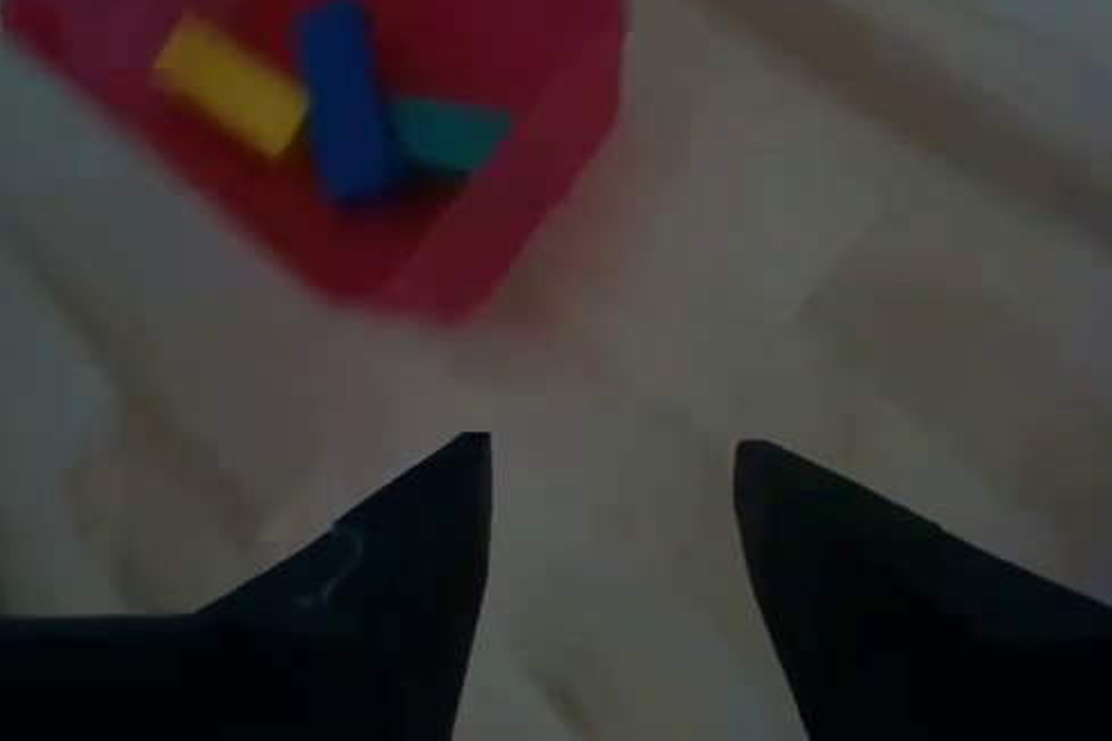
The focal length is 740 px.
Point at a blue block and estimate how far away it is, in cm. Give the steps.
Pixel: (355, 153)
Opposite edges: (310, 110), (381, 93)
Span in pixels = sqrt((381 - 310)^2 + (110 - 93)^2) = 73 px
Physical span ≈ 2.6 cm
Distance = focal length * physical span / span in pixels = 740 * 2.6 / 73 = 26.4 cm
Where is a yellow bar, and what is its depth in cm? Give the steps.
Pixel: (214, 73)
Opposite edges: (212, 117), (253, 57)
Span in pixels = sqrt((253 - 212)^2 + (117 - 57)^2) = 73 px
Physical span ≈ 2.8 cm
Distance = focal length * physical span / span in pixels = 740 * 2.8 / 73 = 28.4 cm
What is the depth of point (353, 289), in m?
0.20
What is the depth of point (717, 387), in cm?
23.6
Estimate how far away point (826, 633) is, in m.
0.08
